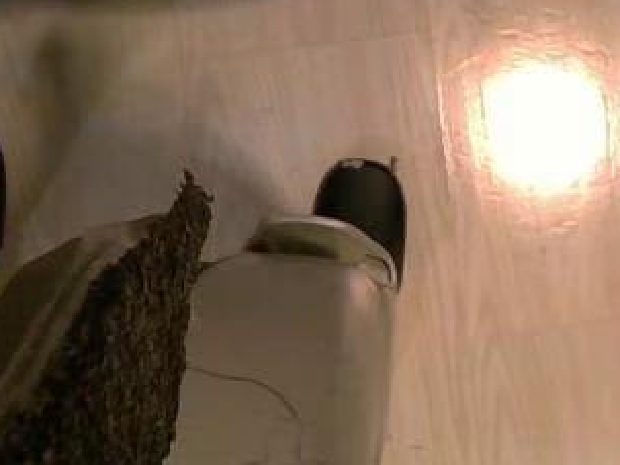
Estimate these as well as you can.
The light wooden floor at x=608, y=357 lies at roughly 64.8 centimeters from the camera.
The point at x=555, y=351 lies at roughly 65.1 centimeters from the camera.
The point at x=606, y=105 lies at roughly 61.3 centimeters from the camera.
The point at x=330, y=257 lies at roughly 29.6 centimeters from the camera.
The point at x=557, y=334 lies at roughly 64.8 centimeters from the camera.
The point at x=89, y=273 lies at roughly 8.2 centimeters from the camera.
